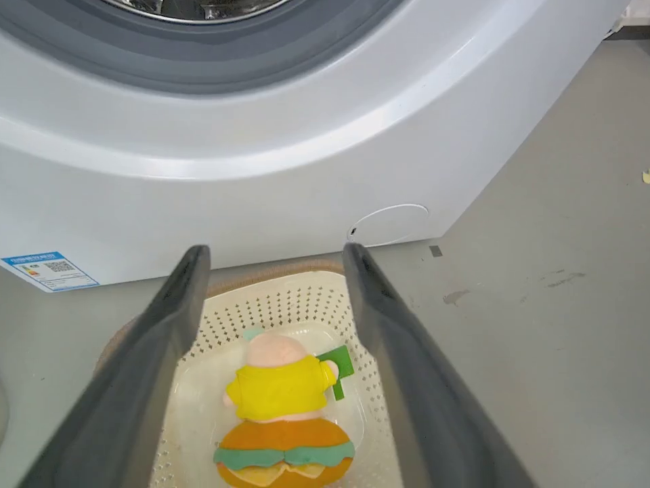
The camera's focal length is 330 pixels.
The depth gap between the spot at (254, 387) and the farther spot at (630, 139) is 397 mm.
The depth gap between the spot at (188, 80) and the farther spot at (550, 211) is 407 mm.
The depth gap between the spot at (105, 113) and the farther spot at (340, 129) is 70 mm.
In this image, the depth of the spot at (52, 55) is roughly 195 mm.
